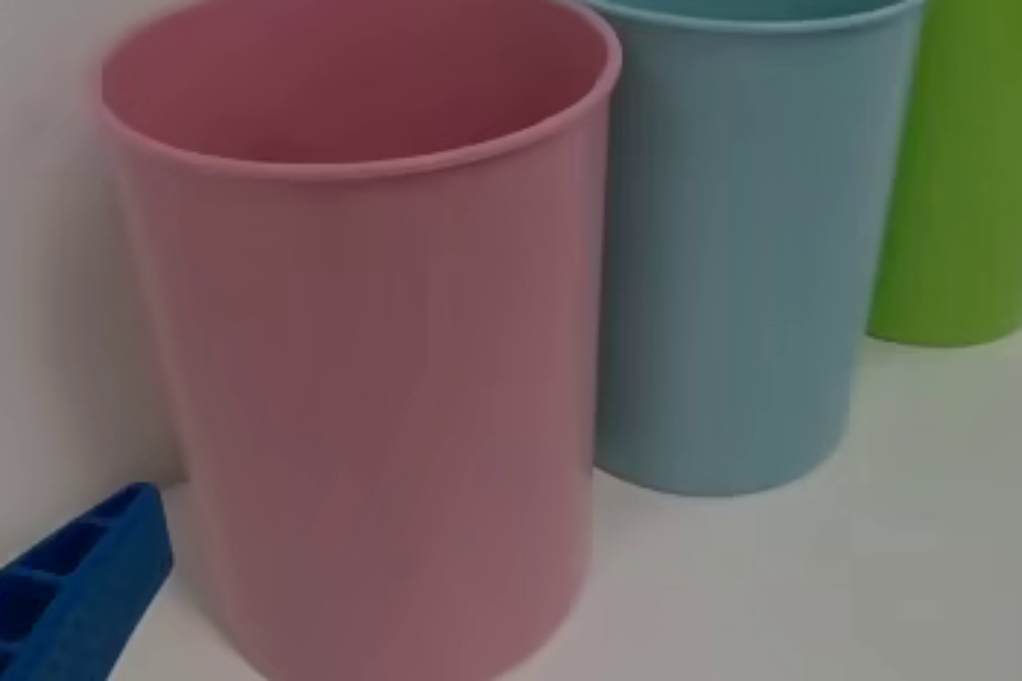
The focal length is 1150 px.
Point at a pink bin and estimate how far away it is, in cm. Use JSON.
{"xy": [369, 273], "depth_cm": 31.8}
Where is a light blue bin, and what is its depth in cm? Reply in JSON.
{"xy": [760, 103], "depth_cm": 40.9}
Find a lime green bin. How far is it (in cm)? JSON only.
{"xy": [1011, 51], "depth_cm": 52.2}
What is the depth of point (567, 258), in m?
0.366
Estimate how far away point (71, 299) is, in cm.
44.2
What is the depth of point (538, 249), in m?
0.348
